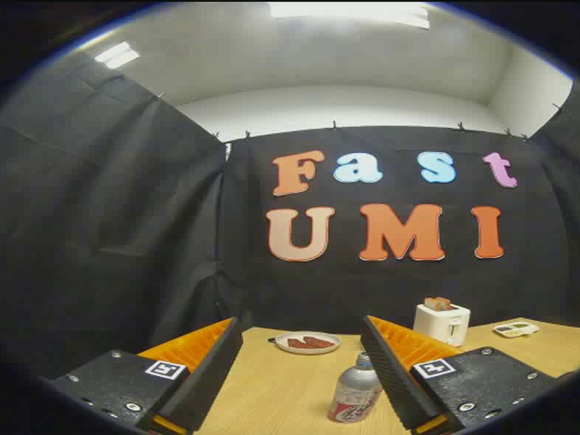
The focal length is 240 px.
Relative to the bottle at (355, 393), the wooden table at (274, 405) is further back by 3 inches.
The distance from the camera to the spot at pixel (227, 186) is 50 inches.
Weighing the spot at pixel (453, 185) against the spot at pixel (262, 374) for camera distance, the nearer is the spot at pixel (262, 374).
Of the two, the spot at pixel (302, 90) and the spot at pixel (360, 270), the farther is the spot at pixel (302, 90).
